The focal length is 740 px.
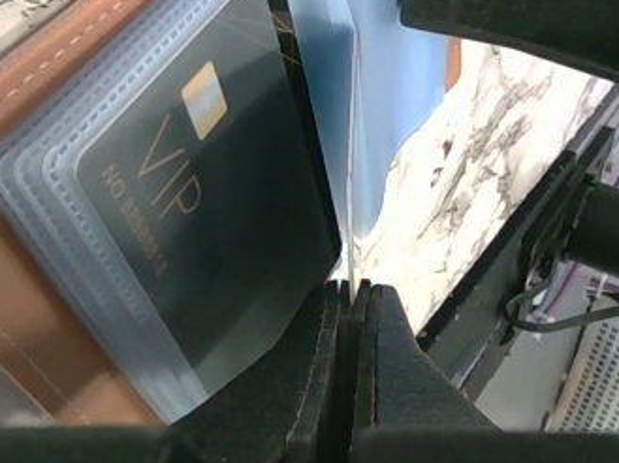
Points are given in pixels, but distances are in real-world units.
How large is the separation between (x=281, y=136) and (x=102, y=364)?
2.14 inches

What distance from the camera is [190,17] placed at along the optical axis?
0.384ft

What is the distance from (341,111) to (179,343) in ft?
0.204

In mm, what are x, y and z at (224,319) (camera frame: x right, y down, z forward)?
(-16, 17, 151)

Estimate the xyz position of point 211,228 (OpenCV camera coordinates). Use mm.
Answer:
(-17, -1, 137)

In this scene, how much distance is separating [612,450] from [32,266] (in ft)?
0.326

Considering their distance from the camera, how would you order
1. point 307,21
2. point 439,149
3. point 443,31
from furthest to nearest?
point 439,149 > point 443,31 > point 307,21

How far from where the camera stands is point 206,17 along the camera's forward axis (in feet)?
0.392

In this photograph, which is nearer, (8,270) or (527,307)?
(8,270)

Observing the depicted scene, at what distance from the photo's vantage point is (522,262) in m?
0.464

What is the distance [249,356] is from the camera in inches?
6.45

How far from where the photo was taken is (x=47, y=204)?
4.13 inches

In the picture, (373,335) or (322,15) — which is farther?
(322,15)

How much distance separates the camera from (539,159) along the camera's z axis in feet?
1.355

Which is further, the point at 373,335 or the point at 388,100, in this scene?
the point at 388,100

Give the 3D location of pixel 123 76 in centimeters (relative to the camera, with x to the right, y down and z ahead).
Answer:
(-2.7, -2.2, 10.9)

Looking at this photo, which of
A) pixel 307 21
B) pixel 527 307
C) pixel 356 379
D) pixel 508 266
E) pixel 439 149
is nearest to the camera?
pixel 356 379

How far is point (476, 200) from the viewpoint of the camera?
334mm

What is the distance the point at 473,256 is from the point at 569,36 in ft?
0.654

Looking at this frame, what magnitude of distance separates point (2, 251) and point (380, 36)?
0.098 metres

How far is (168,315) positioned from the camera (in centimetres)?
13.5

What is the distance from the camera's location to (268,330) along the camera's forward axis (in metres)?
0.168

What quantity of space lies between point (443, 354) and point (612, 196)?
212 millimetres
